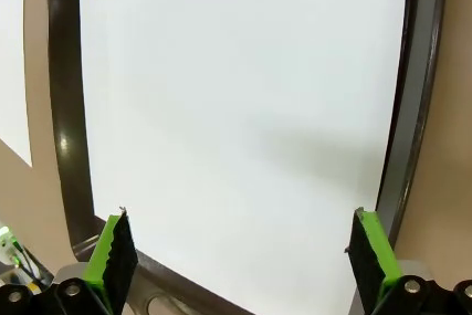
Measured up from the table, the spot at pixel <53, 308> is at 16 centimeters.
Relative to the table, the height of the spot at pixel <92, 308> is 15 centimeters.
